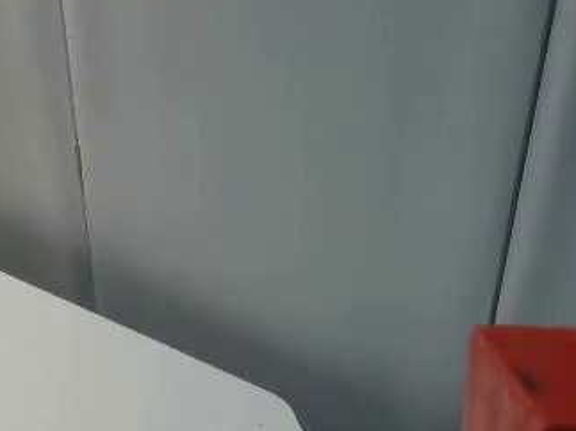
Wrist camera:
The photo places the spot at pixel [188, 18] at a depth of 80 cm.
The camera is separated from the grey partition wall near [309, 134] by 79 cm.
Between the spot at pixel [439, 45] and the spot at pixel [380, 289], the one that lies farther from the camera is the spot at pixel [380, 289].
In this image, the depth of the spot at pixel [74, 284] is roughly 105 cm.
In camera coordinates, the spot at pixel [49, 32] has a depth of 89 cm.
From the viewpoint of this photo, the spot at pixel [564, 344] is 12 cm away.
